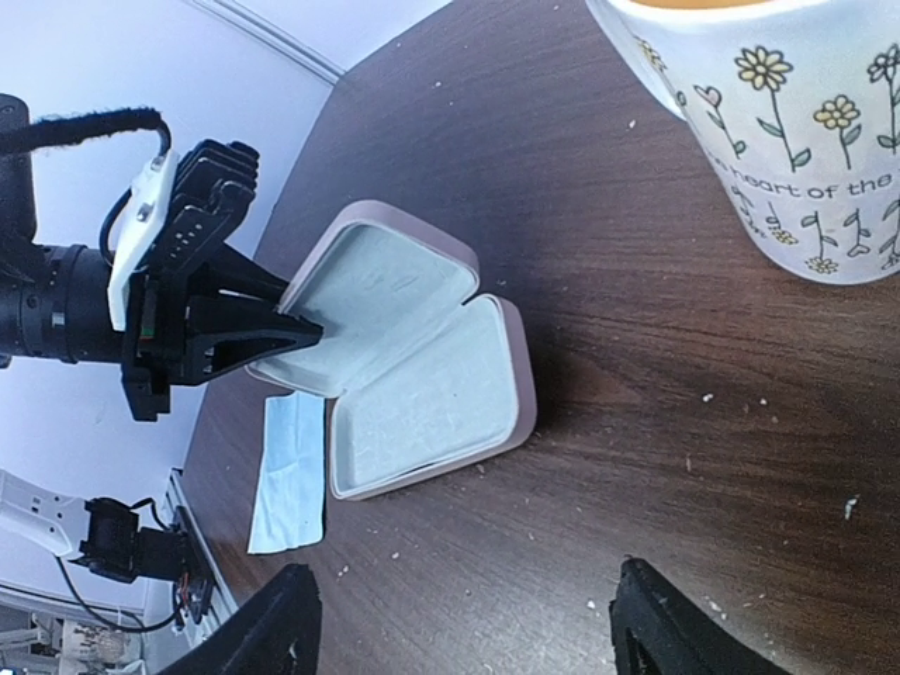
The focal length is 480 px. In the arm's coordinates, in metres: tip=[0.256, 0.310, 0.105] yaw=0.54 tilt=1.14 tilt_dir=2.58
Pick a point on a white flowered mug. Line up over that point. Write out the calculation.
White flowered mug: at (782, 85)
Going straight down, the gripper lands at: (645, 575)
Gap right in the image: about 0.095 m
Gap up in the image: about 0.075 m
Image right, in the arm's axes = (cos(yaw), sin(yaw)) = (cos(0.54), sin(0.54)) = (0.858, 0.514)
Image up, in the arm's axes = (-sin(yaw), cos(yaw)) = (-0.514, 0.858)
Move = gap right * image right + gap up * image up = 0.095 * (0.858, 0.514) + 0.075 * (-0.514, 0.858) = (0.043, 0.113) m
Goal = tip + move = (0.256, 0.310) + (0.043, 0.113) = (0.299, 0.423) m
Length of the move = sqrt(0.043^2 + 0.113^2) = 0.121 m
Lined up to begin with (within 0.02 m)? 0.121 >= 0.02, so no
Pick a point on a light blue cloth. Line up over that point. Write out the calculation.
Light blue cloth: at (288, 506)
Going straight down, the gripper lands at: (645, 575)
Gap right in the image: about -0.275 m
Gap up in the image: about 0.058 m
Image right, in the arm's axes = (cos(yaw), sin(yaw)) = (cos(0.54), sin(0.54)) = (0.858, 0.514)
Image up, in the arm's axes = (-sin(yaw), cos(yaw)) = (-0.514, 0.858)
Move = gap right * image right + gap up * image up = -0.275 * (0.858, 0.514) + 0.058 * (-0.514, 0.858) = (-0.266, -0.092) m
Goal = tip + move = (0.256, 0.310) + (-0.266, -0.092) = (-0.010, 0.218) m
Length of the move = sqrt((-0.266)^2 + (-0.092)^2) = 0.281 m
Lined up to begin with (within 0.02 m)? 0.281 >= 0.02, so no
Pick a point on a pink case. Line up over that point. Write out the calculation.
Pink case: at (423, 364)
Going straight down, the gripper lands at: (645, 575)
Gap right in the image: about -0.104 m
Gap up in the image: about 0.118 m
Image right, in the arm's axes = (cos(yaw), sin(yaw)) = (cos(0.54), sin(0.54)) = (0.858, 0.514)
Image up, in the arm's axes = (-sin(yaw), cos(yaw)) = (-0.514, 0.858)
Move = gap right * image right + gap up * image up = -0.104 * (0.858, 0.514) + 0.118 * (-0.514, 0.858) = (-0.150, 0.048) m
Goal = tip + move = (0.256, 0.310) + (-0.150, 0.048) = (0.106, 0.358) m
Length of the move = sqrt((-0.150)^2 + 0.048^2) = 0.157 m
Lined up to begin with (within 0.02 m)? 0.157 >= 0.02, so no
